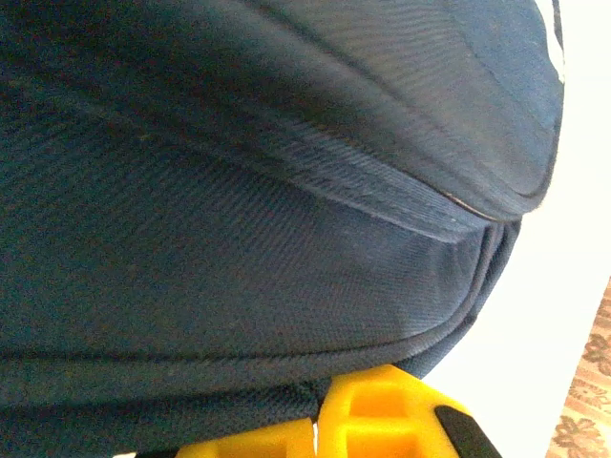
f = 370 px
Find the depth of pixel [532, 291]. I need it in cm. 42.2
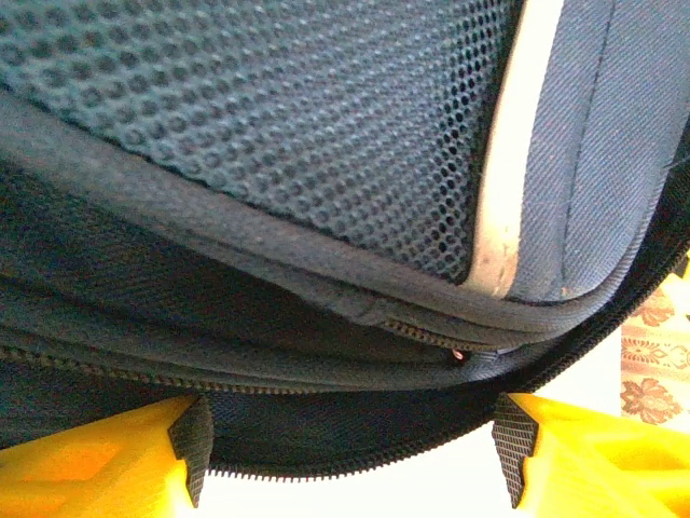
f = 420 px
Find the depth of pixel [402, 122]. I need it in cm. 6.5
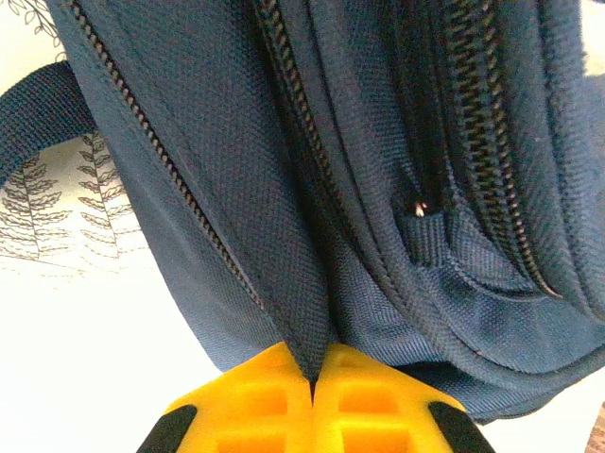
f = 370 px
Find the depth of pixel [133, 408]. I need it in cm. 14.4
